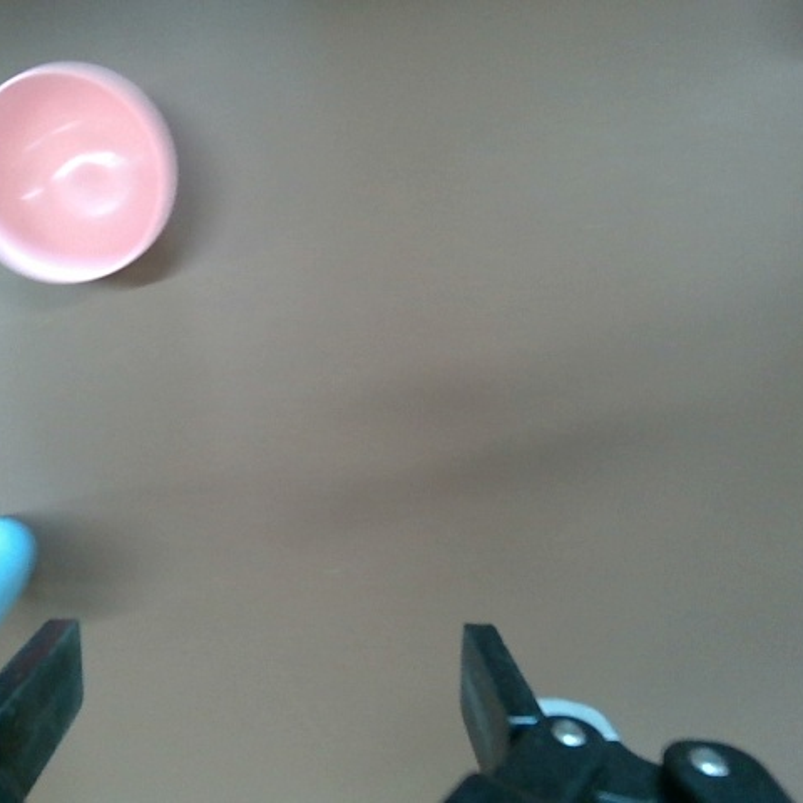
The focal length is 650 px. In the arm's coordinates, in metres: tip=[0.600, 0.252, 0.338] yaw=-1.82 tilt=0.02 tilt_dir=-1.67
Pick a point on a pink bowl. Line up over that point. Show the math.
Pink bowl: pixel (66, 169)
Spot straight below the gripper: (295, 432)
Error right in the picture ≈ -0.160 m
Error up in the picture ≈ 0.195 m
Picture right, in the arm's axes = (cos(yaw), sin(yaw)) = (cos(-1.82), sin(-1.82)) = (-0.247, -0.969)
Picture up, in the arm's axes = (-sin(yaw), cos(yaw)) = (0.969, -0.247)
Move = error right · picture right + error up · picture up = -0.160 · (-0.247, -0.969) + 0.195 · (0.969, -0.247) = (0.228, 0.107) m
Goal = tip + move = (0.600, 0.252) + (0.228, 0.107) = (0.828, 0.359) m
Length of the move = √(0.228² + 0.107²) = 0.252 m
Lined up before moving (within 0.02 m)? 0.252 ≥ 0.02, so no
